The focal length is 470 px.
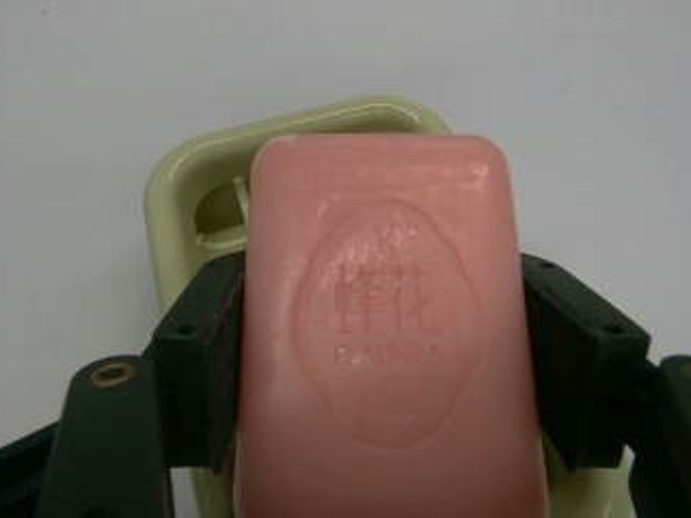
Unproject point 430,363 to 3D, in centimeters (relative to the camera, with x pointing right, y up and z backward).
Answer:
(1.4, -1.7, -7.6)

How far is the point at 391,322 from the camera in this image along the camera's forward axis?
78mm

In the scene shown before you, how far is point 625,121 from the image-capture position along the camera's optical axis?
0.574 ft

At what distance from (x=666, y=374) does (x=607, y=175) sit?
11.7 centimetres

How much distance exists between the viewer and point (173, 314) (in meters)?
0.073

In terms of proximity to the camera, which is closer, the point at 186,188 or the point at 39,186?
the point at 186,188

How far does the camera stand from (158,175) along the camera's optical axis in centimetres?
12.0

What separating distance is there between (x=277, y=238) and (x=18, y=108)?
0.148m

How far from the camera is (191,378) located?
67mm

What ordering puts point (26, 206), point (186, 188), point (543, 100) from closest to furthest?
point (186, 188), point (26, 206), point (543, 100)

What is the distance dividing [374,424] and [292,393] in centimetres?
1.4

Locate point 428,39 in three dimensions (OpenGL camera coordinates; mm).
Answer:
(33, 88, -190)

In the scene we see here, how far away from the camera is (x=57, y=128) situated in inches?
6.48

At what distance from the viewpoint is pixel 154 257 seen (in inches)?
4.38

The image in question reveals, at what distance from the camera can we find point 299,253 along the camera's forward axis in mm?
81

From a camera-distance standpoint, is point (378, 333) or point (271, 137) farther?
point (271, 137)

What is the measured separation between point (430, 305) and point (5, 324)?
0.128 meters
